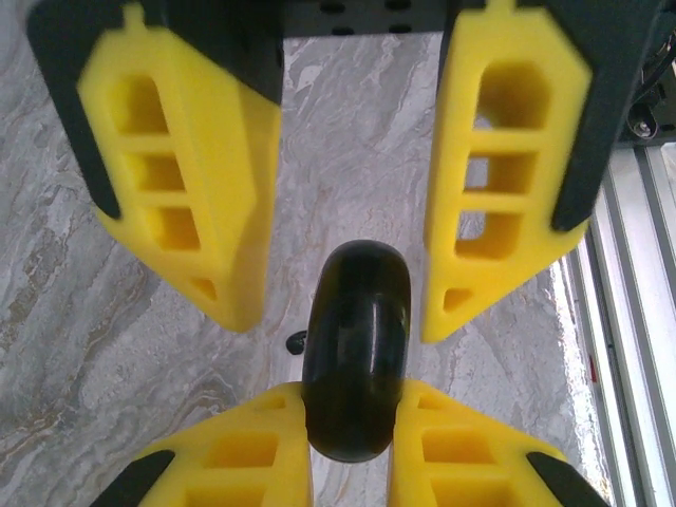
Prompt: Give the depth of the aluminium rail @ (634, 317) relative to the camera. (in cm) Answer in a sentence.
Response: In this image, the depth of the aluminium rail @ (634, 317) is roughly 30.1 centimeters.

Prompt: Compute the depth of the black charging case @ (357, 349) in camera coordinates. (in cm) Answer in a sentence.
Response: The black charging case @ (357, 349) has a depth from the camera of 7.4 centimeters.

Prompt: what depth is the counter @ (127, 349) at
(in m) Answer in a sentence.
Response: In this image, the depth of the counter @ (127, 349) is roughly 0.365 meters.

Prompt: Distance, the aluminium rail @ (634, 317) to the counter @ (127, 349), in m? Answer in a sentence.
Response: The counter @ (127, 349) lies at a distance from the aluminium rail @ (634, 317) of about 0.412 meters.

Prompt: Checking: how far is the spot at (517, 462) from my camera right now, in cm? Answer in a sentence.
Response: Measured from the camera, the spot at (517, 462) is 5.9 centimeters away.

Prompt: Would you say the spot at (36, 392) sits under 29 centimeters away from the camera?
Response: nope

